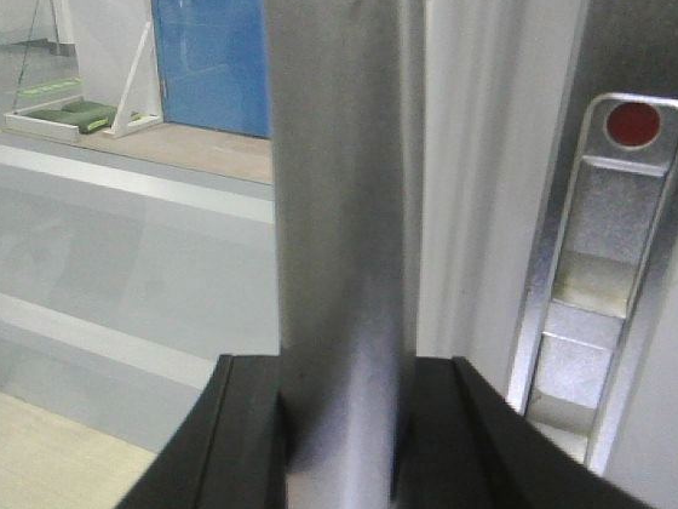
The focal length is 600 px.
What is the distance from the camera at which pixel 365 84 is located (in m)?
0.073

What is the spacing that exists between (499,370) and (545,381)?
18mm

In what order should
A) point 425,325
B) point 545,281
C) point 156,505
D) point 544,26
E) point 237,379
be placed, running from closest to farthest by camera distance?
point 156,505 < point 237,379 < point 544,26 < point 545,281 < point 425,325

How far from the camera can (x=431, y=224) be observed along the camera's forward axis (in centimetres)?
24.2

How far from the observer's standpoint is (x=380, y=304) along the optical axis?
8.3 centimetres

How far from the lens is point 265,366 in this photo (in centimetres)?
9.6

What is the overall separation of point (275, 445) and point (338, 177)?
37mm

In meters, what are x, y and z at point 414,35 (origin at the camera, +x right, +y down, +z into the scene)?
(0.009, -0.027, 0.074)

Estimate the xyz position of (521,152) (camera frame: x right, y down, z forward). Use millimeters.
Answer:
(66, -37, 218)

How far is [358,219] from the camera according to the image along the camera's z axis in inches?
3.10

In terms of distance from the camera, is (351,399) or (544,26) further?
(544,26)

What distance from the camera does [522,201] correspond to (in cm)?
22.2

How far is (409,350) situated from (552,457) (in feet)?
0.078

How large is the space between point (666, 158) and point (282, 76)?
0.150m

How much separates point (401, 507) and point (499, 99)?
165mm

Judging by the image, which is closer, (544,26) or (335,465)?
(335,465)

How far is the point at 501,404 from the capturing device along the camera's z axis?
89 mm

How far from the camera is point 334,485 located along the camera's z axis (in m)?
0.089

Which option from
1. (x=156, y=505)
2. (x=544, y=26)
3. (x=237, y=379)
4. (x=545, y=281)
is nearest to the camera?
(x=156, y=505)

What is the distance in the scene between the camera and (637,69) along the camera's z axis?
0.557 feet

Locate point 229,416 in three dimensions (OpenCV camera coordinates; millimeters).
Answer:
(-15, 23, 85)

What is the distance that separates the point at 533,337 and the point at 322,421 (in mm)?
157

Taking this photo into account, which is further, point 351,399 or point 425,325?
point 425,325
